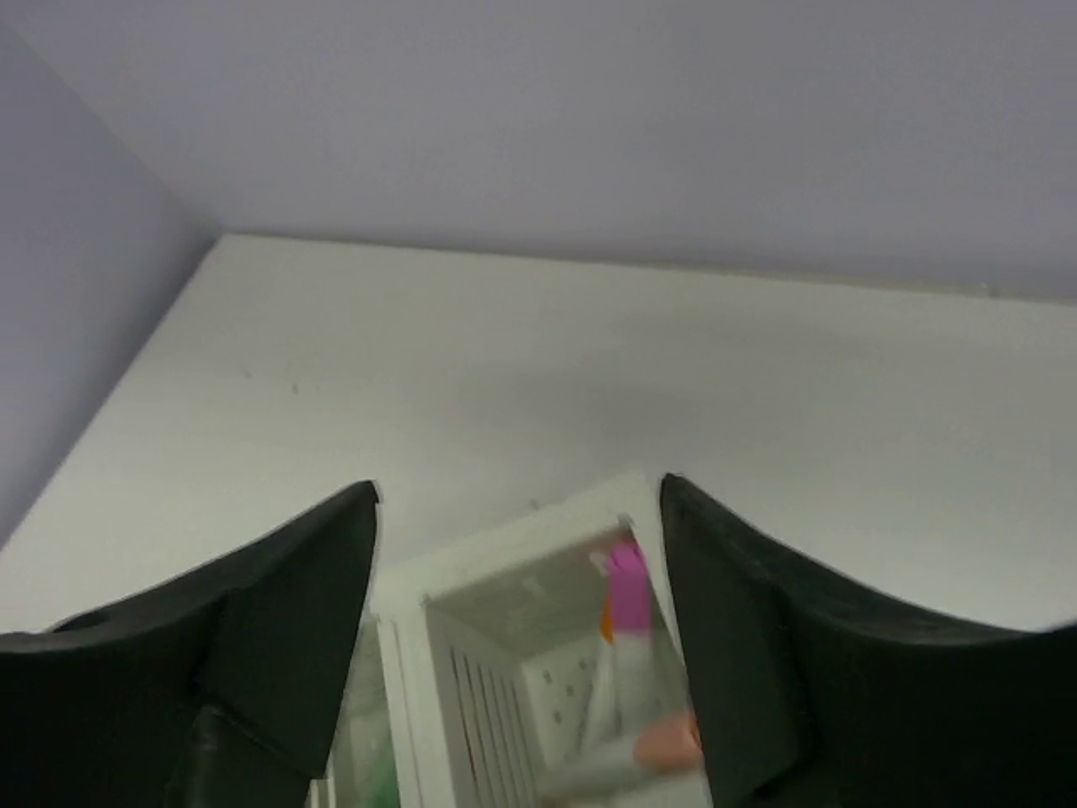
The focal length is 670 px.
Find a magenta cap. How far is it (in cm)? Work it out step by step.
Position in the image: (630, 588)
Opposite edges: (627, 544), (632, 632)
Span in pixels = sqrt((632 - 627)**2 + (632 - 544)**2) = 88 px
True span ~ 2.8 cm
Depth = focal length * true span / span in pixels = 670 * 2.8 / 88 = 21.3 cm
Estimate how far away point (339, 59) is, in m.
0.381
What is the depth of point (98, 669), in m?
0.056
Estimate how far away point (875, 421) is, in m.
0.339
